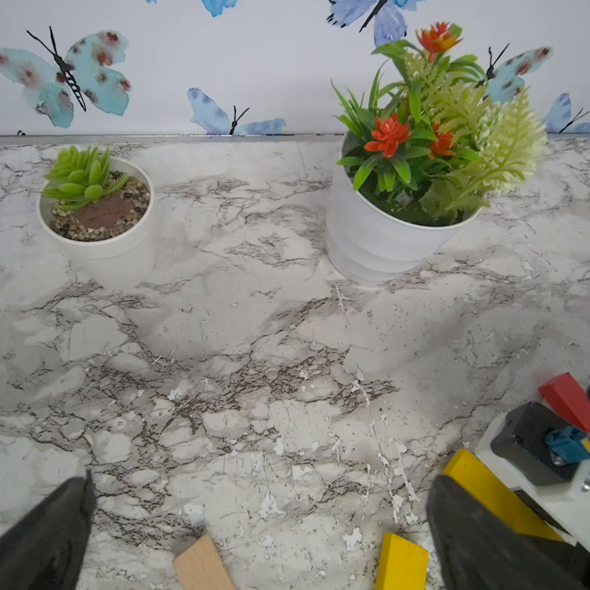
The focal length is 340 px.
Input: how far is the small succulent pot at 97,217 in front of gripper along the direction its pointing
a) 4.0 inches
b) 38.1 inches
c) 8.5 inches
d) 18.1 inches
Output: c)
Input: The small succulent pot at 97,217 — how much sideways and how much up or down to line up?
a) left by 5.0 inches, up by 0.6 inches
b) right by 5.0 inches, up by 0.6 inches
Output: a)
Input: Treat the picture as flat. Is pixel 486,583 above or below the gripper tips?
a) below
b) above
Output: a)
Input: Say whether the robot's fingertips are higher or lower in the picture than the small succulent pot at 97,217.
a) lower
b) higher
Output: a)
